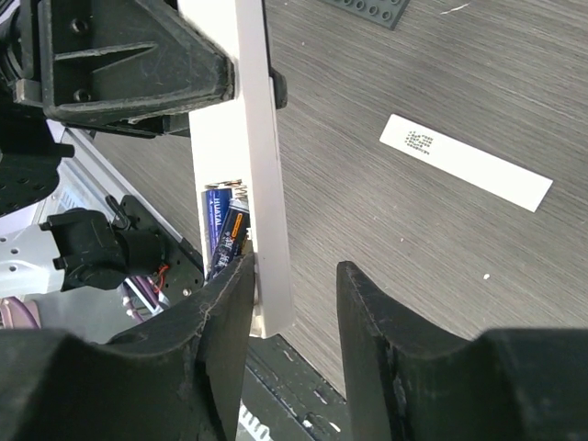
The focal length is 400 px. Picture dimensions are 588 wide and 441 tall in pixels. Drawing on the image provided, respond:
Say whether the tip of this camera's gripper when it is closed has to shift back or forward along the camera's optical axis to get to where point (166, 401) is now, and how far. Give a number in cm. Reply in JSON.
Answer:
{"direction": "back", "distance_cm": 9.3}

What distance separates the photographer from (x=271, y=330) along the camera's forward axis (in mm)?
146

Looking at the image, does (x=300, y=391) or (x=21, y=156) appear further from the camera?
(x=300, y=391)

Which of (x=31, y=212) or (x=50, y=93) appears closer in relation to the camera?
(x=50, y=93)

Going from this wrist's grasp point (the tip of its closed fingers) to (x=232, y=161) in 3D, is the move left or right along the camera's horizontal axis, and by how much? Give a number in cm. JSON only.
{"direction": "left", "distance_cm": 2.3}

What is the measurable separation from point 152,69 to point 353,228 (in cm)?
28.7

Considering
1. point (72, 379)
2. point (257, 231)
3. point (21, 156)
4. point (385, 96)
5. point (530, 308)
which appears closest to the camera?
point (72, 379)

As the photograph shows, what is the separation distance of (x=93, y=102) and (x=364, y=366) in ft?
0.484

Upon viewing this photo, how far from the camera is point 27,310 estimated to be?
2.374 ft

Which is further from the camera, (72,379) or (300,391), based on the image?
(300,391)

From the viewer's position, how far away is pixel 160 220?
564mm

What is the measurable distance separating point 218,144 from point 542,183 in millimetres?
283

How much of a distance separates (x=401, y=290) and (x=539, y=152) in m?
0.169

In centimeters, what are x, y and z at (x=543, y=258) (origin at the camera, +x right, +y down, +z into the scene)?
(20.3, 3.1, 31.7)

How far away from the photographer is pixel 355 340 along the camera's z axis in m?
0.099

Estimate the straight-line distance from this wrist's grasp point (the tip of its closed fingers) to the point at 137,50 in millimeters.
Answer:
104

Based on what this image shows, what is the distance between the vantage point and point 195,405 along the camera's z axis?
0.070 metres

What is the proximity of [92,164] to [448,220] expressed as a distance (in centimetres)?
56.1

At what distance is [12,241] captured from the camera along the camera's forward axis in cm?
40.8

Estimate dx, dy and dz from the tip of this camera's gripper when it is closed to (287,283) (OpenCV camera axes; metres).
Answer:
(-0.003, 0.007, 0.004)

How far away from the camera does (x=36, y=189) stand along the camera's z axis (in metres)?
0.289

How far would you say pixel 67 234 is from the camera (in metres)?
0.438

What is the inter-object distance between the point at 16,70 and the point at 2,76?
0.017m

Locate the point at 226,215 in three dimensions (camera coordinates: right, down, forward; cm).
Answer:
(-2.5, -0.2, 15.0)

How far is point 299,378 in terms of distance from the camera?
1.445 feet

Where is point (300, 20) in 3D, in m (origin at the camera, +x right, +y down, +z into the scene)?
(0.008, -0.222, 0.439)

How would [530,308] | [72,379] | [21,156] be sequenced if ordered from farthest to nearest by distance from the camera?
1. [530,308]
2. [21,156]
3. [72,379]
